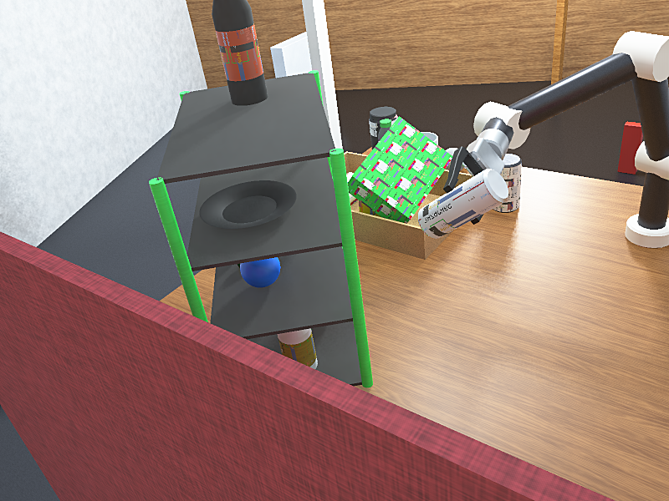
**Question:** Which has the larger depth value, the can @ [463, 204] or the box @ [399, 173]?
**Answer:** The box.

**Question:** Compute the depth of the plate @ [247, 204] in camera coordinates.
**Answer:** 95 centimeters.

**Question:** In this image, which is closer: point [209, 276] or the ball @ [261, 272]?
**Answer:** The ball @ [261, 272].

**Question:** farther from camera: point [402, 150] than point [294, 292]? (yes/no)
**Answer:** Yes.

